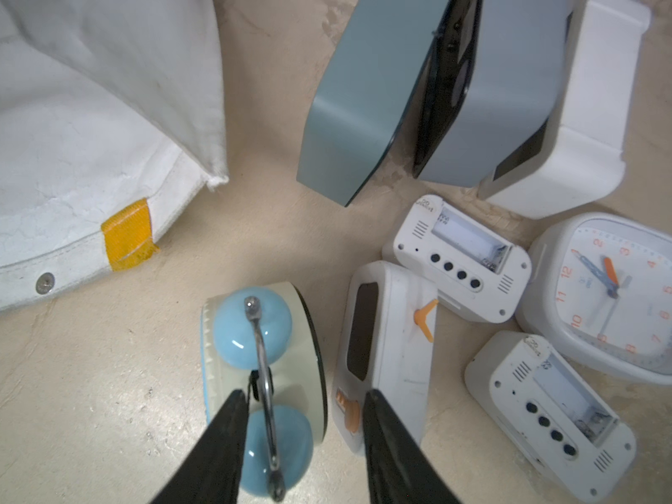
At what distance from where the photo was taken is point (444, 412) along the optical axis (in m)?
0.213

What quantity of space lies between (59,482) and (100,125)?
24.0cm

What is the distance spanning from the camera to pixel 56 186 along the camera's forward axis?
186mm

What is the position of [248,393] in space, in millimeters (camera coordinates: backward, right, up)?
(-110, -35, -52)

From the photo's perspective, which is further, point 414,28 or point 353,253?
point 353,253

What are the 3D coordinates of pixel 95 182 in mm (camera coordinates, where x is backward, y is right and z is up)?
(-191, -178, 48)

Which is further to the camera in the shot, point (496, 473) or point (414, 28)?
point (496, 473)

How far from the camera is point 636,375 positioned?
18.8 cm

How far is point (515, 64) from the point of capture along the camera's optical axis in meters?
0.146

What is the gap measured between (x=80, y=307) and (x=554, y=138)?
1.095ft

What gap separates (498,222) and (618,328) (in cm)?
9.4

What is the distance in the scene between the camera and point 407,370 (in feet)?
0.524

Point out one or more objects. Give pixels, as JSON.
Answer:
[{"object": "alarm clock", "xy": [252, 322]}]

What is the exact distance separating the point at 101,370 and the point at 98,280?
0.199ft

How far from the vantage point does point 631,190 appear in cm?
26.3

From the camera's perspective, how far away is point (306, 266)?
218 millimetres

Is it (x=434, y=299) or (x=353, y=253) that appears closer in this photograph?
(x=434, y=299)

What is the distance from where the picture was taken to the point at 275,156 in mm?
230
